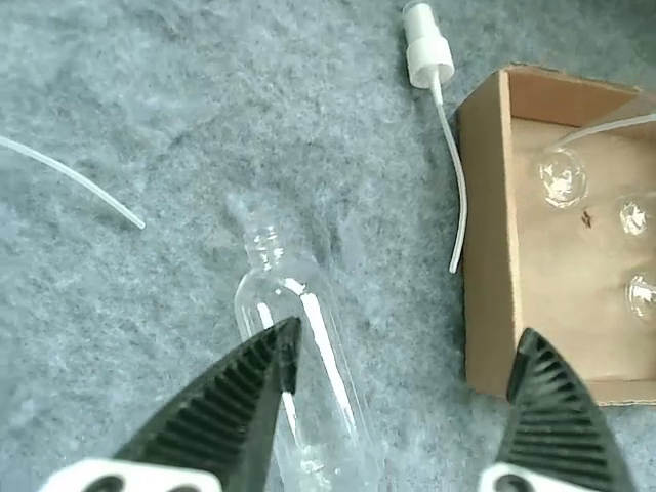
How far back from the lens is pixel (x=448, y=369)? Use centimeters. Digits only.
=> 23.2
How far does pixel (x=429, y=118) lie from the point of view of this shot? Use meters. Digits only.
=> 0.250
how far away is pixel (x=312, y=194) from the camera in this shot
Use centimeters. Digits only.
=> 22.4
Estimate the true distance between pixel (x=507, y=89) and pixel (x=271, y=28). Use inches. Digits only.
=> 4.7
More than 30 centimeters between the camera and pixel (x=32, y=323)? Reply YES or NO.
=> NO
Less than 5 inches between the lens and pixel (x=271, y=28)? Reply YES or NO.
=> NO
